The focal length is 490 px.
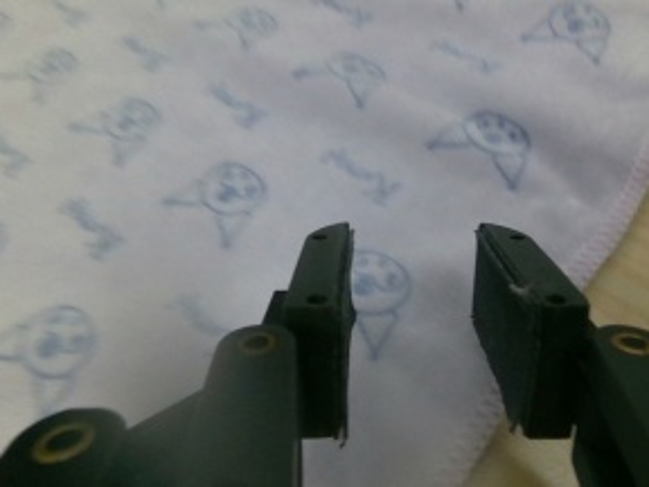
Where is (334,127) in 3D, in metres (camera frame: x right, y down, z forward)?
(0.004, -0.037, 0.158)

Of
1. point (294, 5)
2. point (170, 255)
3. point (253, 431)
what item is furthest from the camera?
point (294, 5)

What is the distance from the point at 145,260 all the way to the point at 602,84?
14.2cm

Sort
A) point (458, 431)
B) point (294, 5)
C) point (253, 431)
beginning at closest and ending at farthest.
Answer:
1. point (253, 431)
2. point (458, 431)
3. point (294, 5)

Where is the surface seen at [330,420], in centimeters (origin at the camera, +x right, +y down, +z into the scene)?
(0.1, 2.7, 7.6)

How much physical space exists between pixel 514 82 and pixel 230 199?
94 millimetres

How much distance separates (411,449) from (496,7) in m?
0.148

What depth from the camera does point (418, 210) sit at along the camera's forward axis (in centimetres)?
12.6

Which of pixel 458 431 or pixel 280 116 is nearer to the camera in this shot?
pixel 458 431

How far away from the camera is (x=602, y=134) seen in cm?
12.4

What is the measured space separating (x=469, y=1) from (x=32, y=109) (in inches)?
6.62

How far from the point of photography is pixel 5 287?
15.2 cm

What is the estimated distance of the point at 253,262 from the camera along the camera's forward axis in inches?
5.23

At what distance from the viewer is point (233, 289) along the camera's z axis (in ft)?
0.422

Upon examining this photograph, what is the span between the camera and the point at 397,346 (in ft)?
0.328

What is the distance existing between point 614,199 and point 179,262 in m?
0.116

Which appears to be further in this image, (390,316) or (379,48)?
(379,48)

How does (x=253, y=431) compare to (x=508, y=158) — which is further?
(x=508, y=158)

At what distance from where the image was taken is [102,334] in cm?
12.9

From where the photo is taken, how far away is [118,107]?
0.610ft

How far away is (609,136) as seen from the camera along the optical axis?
4.84 inches

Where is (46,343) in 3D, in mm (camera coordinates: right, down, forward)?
(-71, 26, 133)

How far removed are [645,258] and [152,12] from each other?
20.2 centimetres
